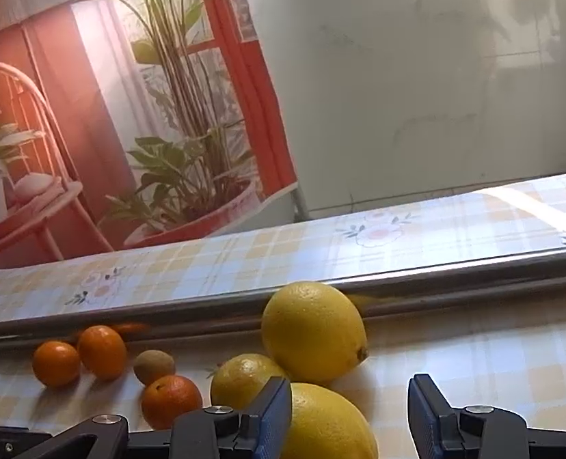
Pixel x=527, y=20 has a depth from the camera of 1.16 m.
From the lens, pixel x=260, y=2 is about 1.26 m away.
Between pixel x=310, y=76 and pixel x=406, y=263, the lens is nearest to pixel x=406, y=263.
